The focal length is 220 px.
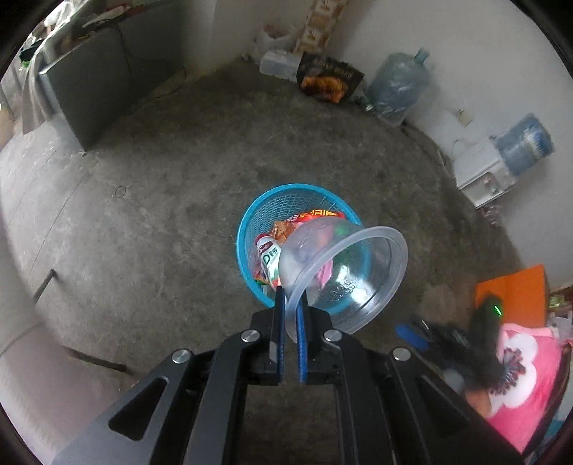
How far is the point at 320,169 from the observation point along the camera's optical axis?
70.5cm

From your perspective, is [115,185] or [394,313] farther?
[394,313]

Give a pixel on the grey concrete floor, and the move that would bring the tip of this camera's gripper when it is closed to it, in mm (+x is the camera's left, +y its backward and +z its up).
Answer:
[161,200], offset (343, -397, 144)

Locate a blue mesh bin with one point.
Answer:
(251, 229)

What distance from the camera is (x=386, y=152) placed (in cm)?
86.0

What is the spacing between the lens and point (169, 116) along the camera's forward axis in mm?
617

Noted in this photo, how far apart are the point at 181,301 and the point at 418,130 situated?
4.970 feet

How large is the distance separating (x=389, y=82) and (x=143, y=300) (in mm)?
1293

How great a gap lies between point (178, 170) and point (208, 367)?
2.066 feet

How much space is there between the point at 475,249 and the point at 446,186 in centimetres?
39.5

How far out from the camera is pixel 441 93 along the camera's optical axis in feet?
2.674

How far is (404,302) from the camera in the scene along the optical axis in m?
0.650

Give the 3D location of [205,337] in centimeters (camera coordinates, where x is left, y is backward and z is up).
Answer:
(19.4, -46.0, -23.0)

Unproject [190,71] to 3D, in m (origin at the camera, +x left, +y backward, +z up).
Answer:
(0.431, -0.698, 0.761)

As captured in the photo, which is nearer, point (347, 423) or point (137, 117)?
point (347, 423)

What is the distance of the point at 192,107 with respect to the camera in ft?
2.146

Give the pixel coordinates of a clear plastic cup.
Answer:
(344, 275)

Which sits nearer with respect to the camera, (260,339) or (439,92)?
(260,339)

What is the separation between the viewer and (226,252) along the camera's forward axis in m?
0.537

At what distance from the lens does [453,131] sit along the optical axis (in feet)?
3.180
